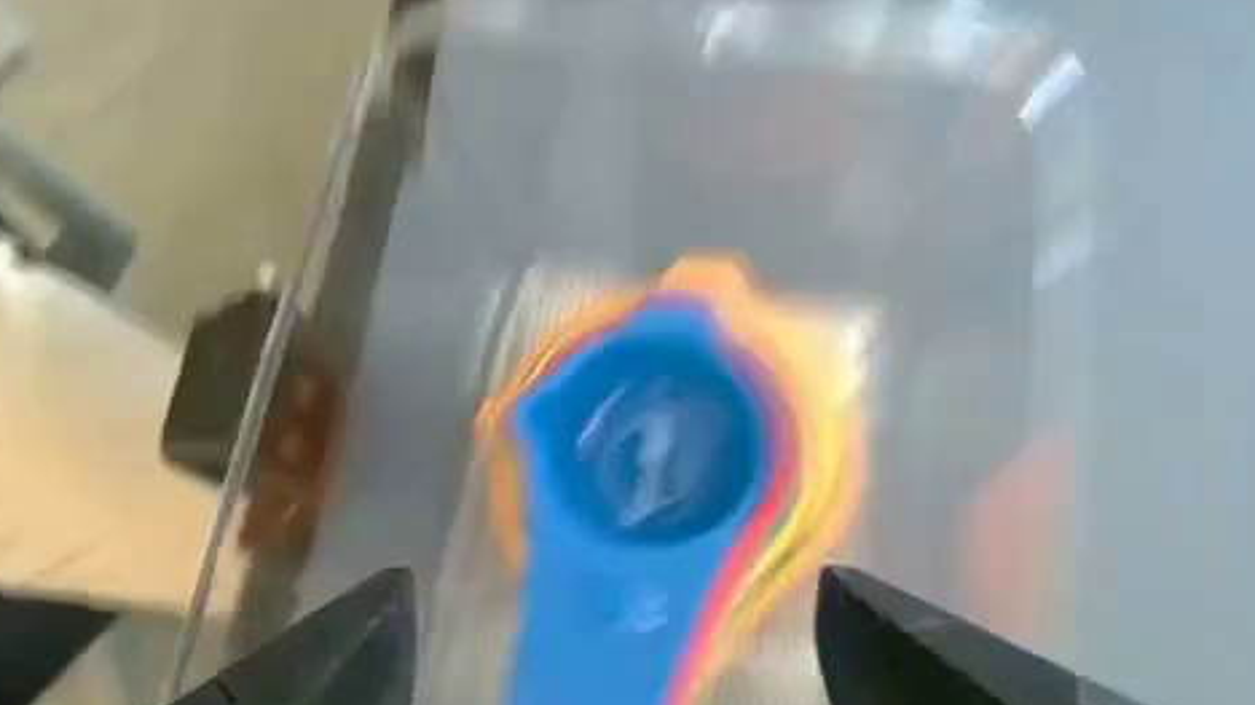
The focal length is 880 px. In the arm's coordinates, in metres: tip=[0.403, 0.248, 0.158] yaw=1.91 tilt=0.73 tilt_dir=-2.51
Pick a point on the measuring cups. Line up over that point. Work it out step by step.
Measuring cups: at (647, 449)
Spot straight below the gripper: (700, 685)
Offset right in the image ~ -0.009 m
Offset up in the image ~ 0.053 m
Image right, in the arm's axes = (cos(yaw), sin(yaw)) = (cos(1.91), sin(1.91)) = (-0.333, 0.943)
Image up, in the arm's axes = (-sin(yaw), cos(yaw)) = (-0.943, -0.333)
Move = offset right * image right + offset up * image up = -0.009 * (-0.333, 0.943) + 0.053 * (-0.943, -0.333) = (-0.047, -0.026) m
New position = tip + move = (0.403, 0.248) + (-0.047, -0.026) = (0.356, 0.222) m
Distance to move = sqrt((-0.047)**2 + (-0.026)**2) = 0.054 m
Lined up already (within 0.02 m)? 0.054 >= 0.02, so no
